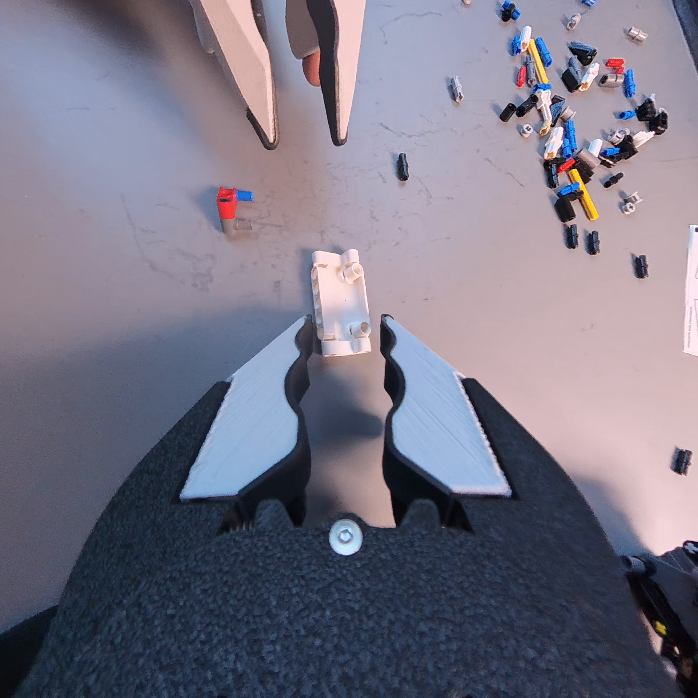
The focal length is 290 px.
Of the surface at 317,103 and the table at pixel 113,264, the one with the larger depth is the surface at 317,103.
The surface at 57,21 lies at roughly 6.2in from the camera.
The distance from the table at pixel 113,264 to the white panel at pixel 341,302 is 4.4in.
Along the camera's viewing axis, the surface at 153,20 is 6.7in out.
